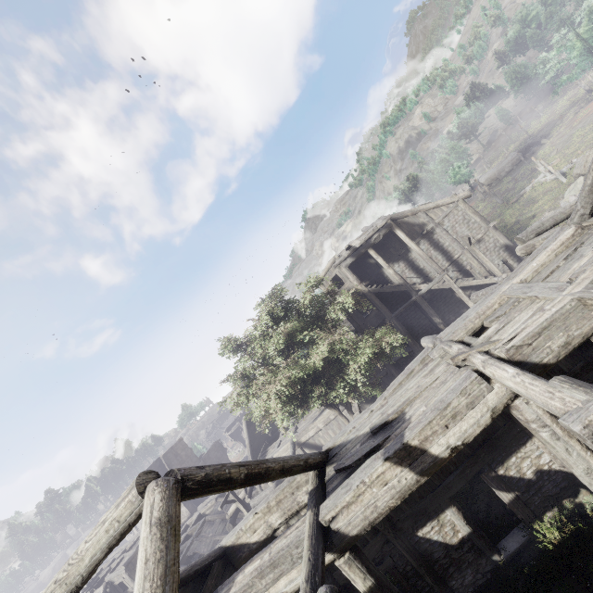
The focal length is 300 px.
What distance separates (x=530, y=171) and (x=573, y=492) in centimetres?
4496

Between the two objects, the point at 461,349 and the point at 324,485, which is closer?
the point at 461,349

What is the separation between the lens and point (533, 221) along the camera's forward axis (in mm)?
26000

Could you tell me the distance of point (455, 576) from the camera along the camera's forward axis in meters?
8.48

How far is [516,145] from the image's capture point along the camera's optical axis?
61.8 metres

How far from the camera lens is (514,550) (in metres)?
8.29

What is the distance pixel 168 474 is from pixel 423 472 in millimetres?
4620

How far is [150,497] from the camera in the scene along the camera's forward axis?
391 centimetres

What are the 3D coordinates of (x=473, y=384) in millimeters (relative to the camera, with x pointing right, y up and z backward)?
(3408, -1682, -5695)

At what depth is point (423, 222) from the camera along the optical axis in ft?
74.3

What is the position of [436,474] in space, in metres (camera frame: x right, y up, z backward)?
(3.98, -5.05, -8.40)

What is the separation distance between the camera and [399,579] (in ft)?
28.3

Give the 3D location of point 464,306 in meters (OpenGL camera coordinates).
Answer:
(12.68, -0.73, -22.36)

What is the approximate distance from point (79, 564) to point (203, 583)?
18.0 ft

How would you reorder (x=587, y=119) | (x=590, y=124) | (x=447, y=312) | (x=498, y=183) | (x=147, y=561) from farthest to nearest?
(x=498, y=183) → (x=587, y=119) → (x=590, y=124) → (x=447, y=312) → (x=147, y=561)

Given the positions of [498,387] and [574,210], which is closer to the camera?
[498,387]

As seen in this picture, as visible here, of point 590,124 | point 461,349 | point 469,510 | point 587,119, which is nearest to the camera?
point 461,349

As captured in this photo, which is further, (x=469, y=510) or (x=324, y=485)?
(x=469, y=510)

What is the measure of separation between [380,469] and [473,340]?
12.5 feet

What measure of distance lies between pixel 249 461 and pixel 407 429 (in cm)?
323

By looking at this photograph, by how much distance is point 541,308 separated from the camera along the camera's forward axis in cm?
602

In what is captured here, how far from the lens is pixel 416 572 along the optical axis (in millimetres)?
8617

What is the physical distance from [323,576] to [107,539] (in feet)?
11.8
